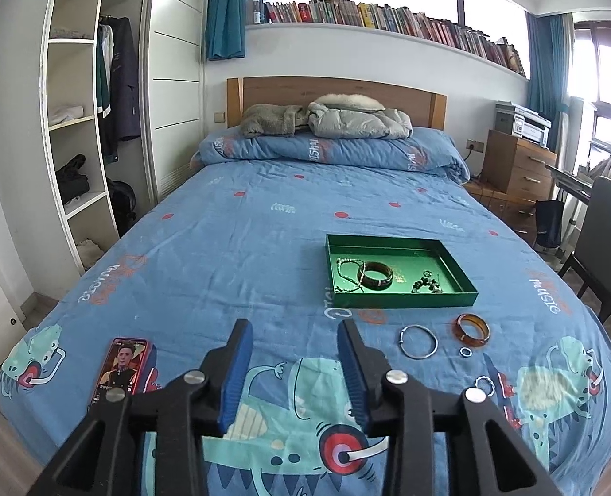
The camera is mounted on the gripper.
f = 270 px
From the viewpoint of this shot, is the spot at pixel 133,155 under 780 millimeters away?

No

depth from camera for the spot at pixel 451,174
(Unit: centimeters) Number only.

140.3

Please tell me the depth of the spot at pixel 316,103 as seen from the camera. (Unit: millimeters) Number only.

1393

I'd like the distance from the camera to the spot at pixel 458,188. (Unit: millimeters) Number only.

1301

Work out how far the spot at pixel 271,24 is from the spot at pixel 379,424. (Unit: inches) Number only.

84.5

